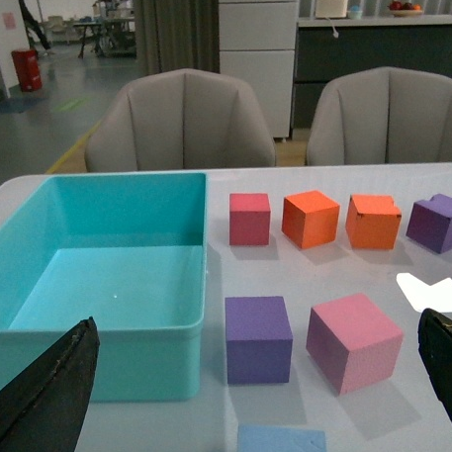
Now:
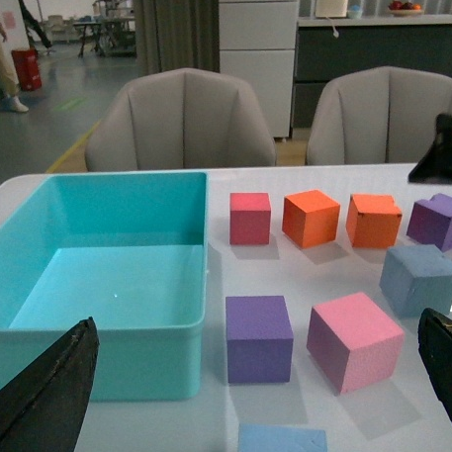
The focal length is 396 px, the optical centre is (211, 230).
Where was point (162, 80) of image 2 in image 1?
[162, 81]
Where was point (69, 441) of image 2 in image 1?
on the gripper
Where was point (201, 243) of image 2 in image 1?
[200, 244]
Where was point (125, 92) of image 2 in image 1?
[124, 93]
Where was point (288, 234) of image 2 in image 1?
[287, 235]
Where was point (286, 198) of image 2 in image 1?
[285, 198]
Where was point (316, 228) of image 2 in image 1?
[315, 229]
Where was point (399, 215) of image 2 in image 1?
[398, 215]
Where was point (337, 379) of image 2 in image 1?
[337, 380]
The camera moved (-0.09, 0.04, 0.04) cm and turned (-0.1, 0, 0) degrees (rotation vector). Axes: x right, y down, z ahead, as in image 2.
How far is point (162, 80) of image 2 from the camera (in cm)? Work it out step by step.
Same point in image 1: (162, 81)
Lens distortion: small
Corrected for the turn = (162, 81) rotated by (0.1, 0, 0) degrees = (162, 80)
Shift in x = 162 - 162 = 0 px, too small to triangulate
Estimated depth: about 106.8 cm
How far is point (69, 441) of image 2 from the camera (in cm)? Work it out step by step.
Same point in image 1: it moves with the camera, so can't triangulate
Estimated depth: about 8.4 cm
